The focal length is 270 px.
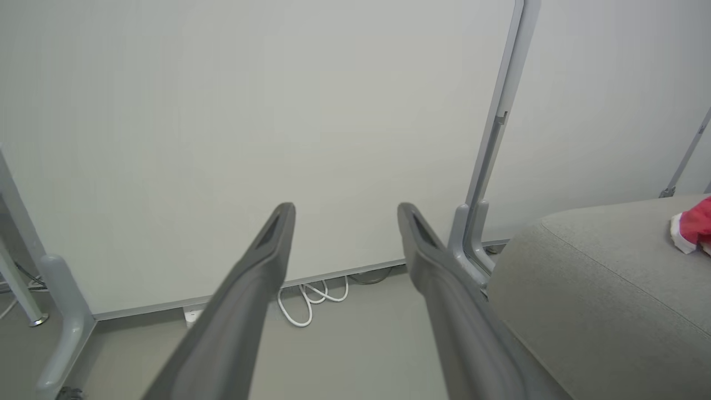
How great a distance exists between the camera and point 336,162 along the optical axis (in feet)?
1.957

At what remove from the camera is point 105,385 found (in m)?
0.506

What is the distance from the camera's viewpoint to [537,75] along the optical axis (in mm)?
675

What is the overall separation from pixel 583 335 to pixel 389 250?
44.6cm

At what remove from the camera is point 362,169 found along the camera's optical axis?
24.62 inches

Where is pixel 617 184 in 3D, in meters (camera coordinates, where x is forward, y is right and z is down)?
(1.012, 1.019, -0.032)

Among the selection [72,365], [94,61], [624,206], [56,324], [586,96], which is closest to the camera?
[94,61]

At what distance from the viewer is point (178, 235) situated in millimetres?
550

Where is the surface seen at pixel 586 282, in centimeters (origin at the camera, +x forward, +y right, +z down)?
(41.5, 36.6, 14.3)

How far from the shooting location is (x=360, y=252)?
2.393ft

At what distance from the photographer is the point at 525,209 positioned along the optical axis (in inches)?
35.35

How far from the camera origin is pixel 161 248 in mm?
551

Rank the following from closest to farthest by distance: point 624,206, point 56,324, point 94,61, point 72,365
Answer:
1. point 94,61
2. point 72,365
3. point 624,206
4. point 56,324

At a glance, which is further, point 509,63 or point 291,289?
point 291,289

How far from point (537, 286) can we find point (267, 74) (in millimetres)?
620

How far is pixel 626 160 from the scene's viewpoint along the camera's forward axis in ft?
3.170

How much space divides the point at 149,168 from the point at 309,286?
48.2 centimetres

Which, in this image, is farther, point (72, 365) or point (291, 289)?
point (291, 289)

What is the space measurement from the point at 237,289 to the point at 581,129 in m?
1.061

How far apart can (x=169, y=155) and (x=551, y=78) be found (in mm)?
907

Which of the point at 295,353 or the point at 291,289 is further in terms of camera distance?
the point at 291,289

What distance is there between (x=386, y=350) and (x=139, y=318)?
61.2 centimetres

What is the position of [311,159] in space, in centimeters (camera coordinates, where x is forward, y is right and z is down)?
(57.5, -9.0, -7.0)
